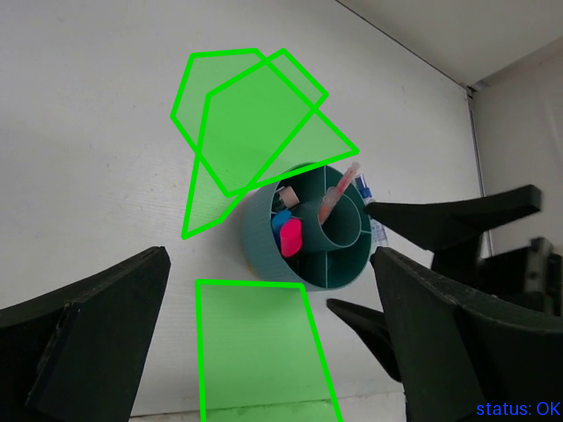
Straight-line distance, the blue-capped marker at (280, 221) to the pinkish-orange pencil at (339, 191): 2.7 in.
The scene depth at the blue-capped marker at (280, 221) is 13.7 in.
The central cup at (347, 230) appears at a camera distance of 15.5 in.
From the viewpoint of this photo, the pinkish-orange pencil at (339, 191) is 14.1 in away.
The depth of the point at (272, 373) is 16.3 in.
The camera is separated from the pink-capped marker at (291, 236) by 13.3 in.
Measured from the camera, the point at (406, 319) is 4.4 in away.
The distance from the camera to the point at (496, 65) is 32.7 in.
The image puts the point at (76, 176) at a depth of 13.7 in.
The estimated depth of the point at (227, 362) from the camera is 15.3 in.
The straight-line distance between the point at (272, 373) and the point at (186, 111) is 13.4 in.
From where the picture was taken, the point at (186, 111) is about 17.1 in away.
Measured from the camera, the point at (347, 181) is 13.8 in away.
